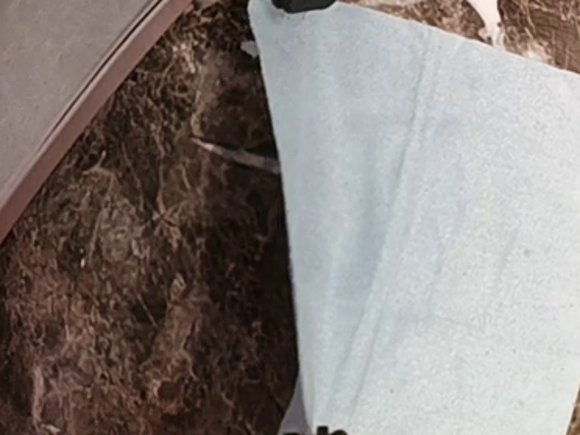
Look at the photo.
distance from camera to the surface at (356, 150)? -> 145 mm
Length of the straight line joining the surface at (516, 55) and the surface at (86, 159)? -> 132 mm
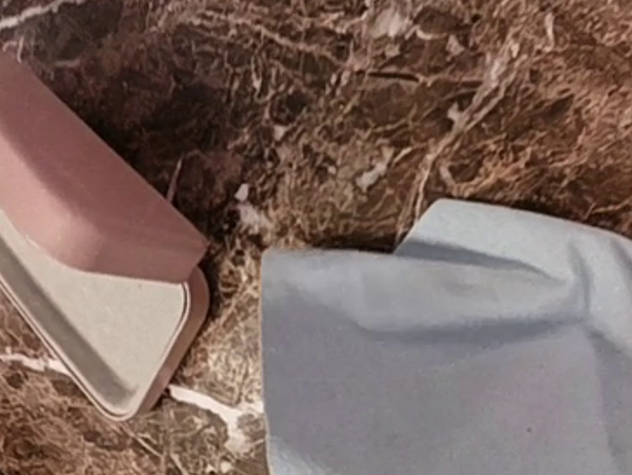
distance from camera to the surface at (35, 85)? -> 217 mm
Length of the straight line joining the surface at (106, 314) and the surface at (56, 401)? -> 56 mm
